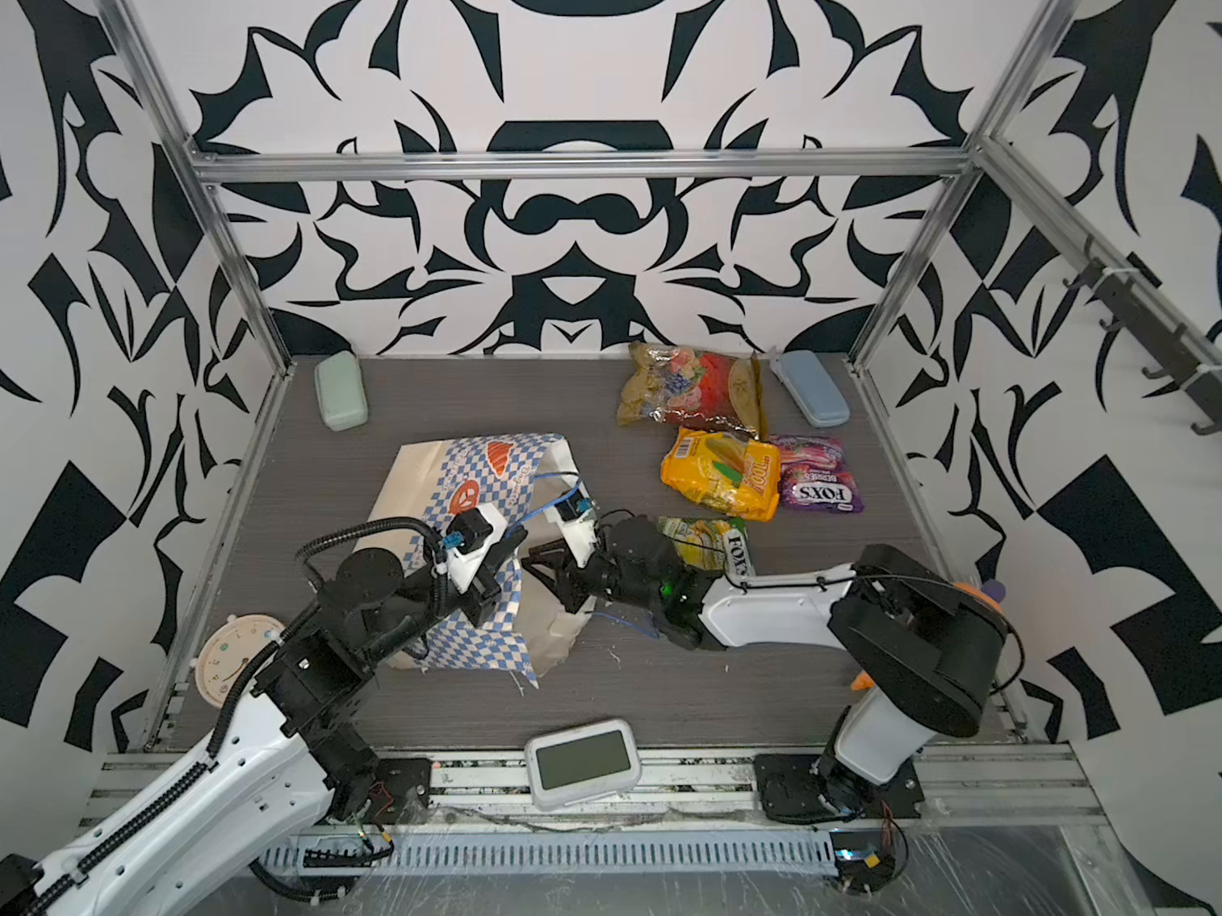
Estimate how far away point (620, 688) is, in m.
0.847
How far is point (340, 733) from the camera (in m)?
0.678
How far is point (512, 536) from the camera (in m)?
0.666
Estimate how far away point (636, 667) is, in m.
0.858
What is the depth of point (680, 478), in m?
0.999
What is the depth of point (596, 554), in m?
0.771
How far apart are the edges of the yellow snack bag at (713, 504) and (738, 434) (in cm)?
13.6
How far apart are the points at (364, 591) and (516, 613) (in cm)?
19.1
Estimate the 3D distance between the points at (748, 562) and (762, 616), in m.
0.362
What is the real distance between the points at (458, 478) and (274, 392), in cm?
64.0
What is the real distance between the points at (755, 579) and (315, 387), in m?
0.871
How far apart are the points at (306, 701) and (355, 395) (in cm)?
68.6
